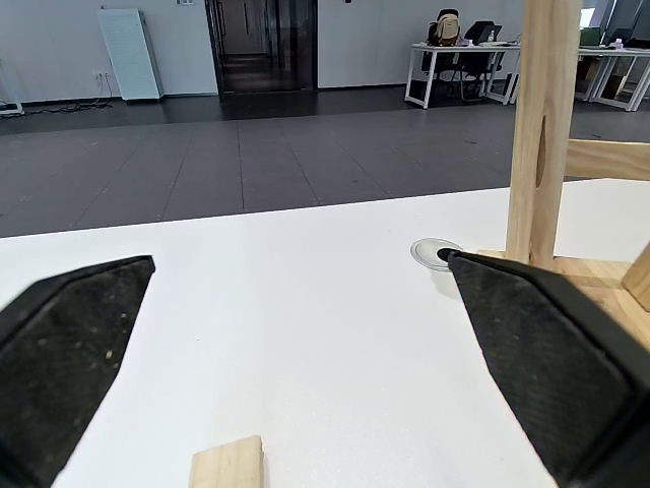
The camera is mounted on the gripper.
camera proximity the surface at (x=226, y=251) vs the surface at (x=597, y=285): the surface at (x=597, y=285)
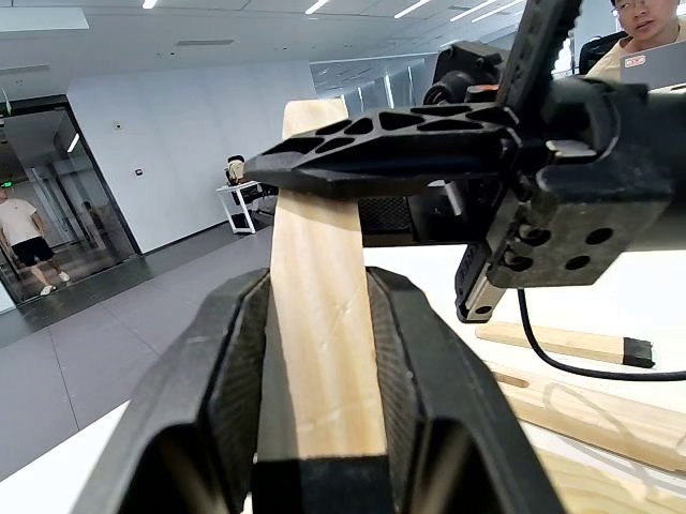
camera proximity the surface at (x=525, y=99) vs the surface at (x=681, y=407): the surface at (x=525, y=99)
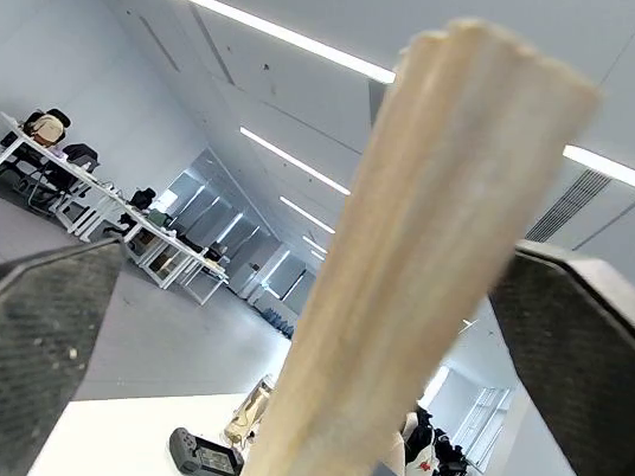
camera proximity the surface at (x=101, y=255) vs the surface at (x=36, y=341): the surface at (x=36, y=341)
